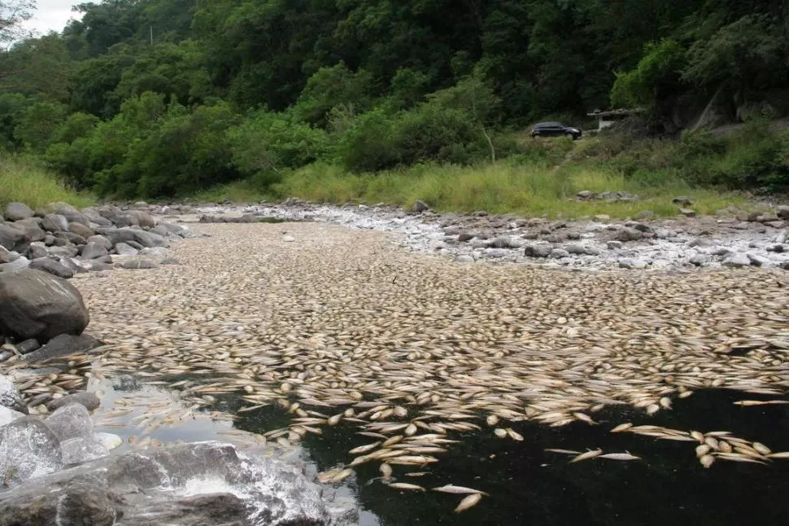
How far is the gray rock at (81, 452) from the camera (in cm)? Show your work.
Opposite edges: (61, 461), (107, 449)
Actual size ~ 26.3 cm
Size in pixels = sqrt((107 - 61)**2 + (461 - 449)**2) = 48 px
Focal length ~ 680 px
Depth = focal length * actual size / size in pixels = 680 * 26.3 / 48 = 372.6 cm
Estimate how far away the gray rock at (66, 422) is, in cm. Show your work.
Opposite edges: (47, 426), (89, 411)
Actual size ~ 26.3 cm
Size in pixels = sqrt((89 - 47)**2 + (426 - 411)**2) = 45 px
Depth = focal length * actual size / size in pixels = 680 * 26.3 / 45 = 397.4 cm
